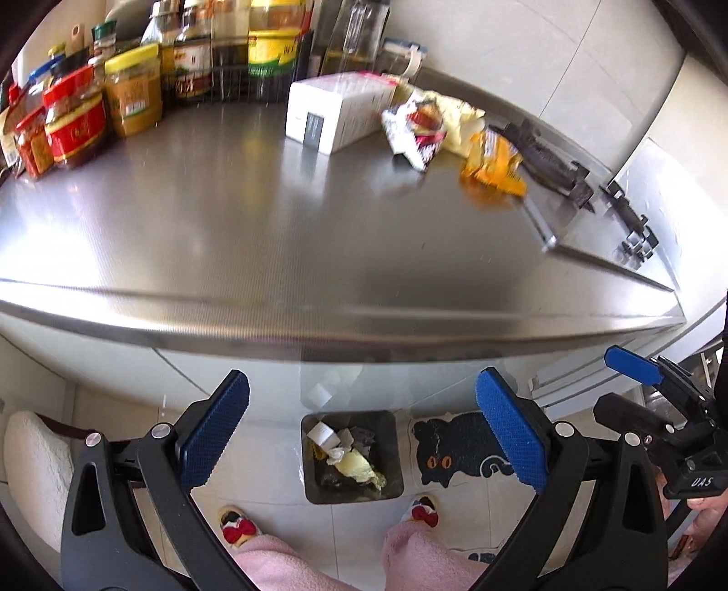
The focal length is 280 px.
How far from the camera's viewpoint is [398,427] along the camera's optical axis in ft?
2.912

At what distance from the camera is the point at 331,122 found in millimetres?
213

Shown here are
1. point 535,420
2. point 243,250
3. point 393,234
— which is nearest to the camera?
point 535,420

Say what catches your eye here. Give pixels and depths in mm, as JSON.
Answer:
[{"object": "yellow crumpled bag", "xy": [455, 114], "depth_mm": 276}, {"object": "steel counter", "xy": [318, 217], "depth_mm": 189}, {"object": "orange wrapper", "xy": [493, 167], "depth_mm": 262}, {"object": "stove", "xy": [553, 159], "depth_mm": 386}, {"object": "white box", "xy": [336, 111], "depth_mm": 202}, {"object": "bin", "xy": [351, 454], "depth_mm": 574}]

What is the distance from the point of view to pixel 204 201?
0.571ft

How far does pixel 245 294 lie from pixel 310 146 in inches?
6.72

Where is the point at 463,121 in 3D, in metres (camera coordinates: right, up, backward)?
(0.124, 0.215, -0.287)

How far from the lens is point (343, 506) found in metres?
0.700

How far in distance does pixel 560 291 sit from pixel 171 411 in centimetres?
104.9

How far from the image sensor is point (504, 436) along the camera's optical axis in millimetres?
82

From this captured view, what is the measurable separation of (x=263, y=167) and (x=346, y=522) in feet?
3.144

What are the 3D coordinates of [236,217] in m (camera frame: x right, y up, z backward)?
(-0.087, 0.051, -0.173)

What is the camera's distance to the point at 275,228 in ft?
0.575

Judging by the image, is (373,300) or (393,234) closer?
(373,300)

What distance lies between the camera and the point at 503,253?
22.1cm

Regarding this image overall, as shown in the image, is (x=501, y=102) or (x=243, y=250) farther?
(x=501, y=102)

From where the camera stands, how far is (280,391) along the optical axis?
0.371m

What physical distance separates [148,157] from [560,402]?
1.368 metres
